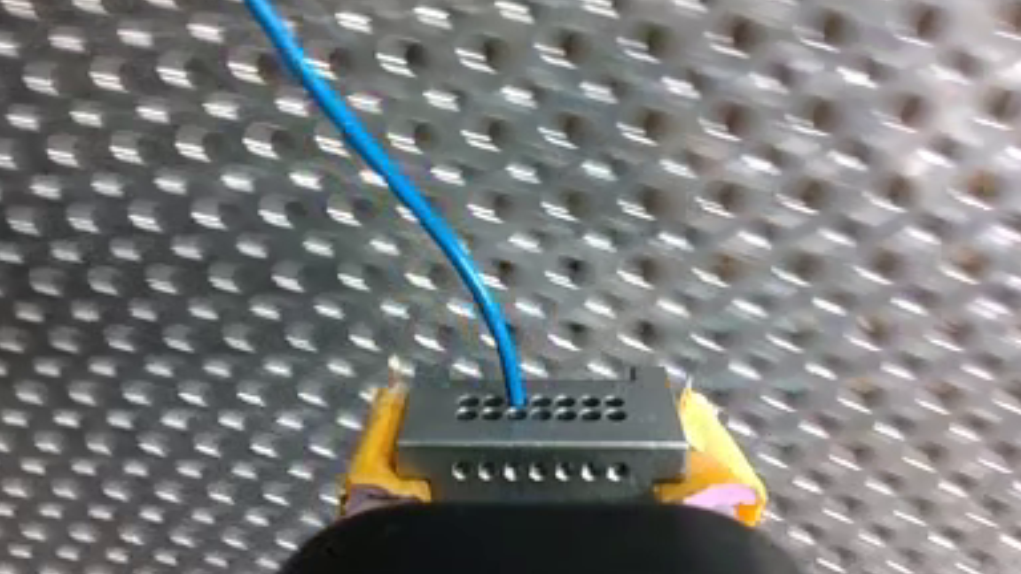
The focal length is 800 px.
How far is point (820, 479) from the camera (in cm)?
23.8
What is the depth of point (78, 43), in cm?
21.0
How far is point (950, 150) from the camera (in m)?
0.19
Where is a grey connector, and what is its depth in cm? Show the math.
Location: (586, 447)
Opposite edges: (399, 439), (681, 433)
Span in the image = √((681 - 399)² + (439 - 433)²) = 282 px
True span ≈ 4.1 cm
Distance = focal length × true span / span in the image = 800 × 4.1 / 282 = 11.6 cm
